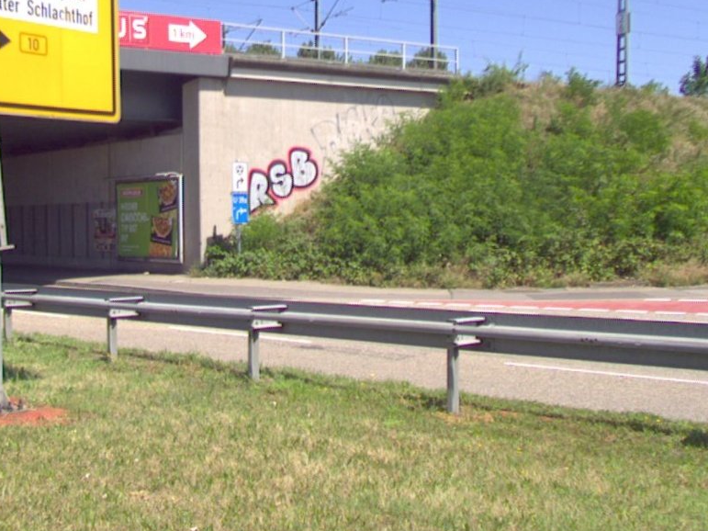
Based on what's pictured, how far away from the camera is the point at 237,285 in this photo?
2632 cm

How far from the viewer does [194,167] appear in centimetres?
2816

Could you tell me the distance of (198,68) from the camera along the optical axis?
2754 cm

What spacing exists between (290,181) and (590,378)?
66.5 feet

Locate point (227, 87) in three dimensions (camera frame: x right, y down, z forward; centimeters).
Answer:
(-399, -543, 2844)

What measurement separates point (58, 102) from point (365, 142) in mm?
25167

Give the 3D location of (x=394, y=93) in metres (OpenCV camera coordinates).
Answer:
(1.32, -5.84, 32.45)

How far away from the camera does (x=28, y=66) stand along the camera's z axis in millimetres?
6972

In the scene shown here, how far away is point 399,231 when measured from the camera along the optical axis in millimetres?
25601

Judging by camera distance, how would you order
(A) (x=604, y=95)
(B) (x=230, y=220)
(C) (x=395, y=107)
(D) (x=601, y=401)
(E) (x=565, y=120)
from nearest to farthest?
(D) (x=601, y=401) < (B) (x=230, y=220) < (E) (x=565, y=120) < (C) (x=395, y=107) < (A) (x=604, y=95)

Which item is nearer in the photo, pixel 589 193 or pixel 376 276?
pixel 376 276

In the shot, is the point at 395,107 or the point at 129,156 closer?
the point at 129,156

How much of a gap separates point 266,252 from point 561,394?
18988 millimetres

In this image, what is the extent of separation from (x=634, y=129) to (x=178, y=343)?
22.0m

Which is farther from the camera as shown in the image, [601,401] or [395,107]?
[395,107]

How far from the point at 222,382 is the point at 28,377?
2047 mm

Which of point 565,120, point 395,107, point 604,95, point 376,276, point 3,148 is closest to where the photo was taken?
point 376,276

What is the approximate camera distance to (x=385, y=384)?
32.3ft

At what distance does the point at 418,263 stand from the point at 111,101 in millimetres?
18004

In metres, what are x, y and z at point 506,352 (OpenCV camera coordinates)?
(1.14, 0.64, 7.40)

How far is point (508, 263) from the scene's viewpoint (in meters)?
24.2

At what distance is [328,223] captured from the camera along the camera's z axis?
1132 inches

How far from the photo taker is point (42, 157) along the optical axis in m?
35.0
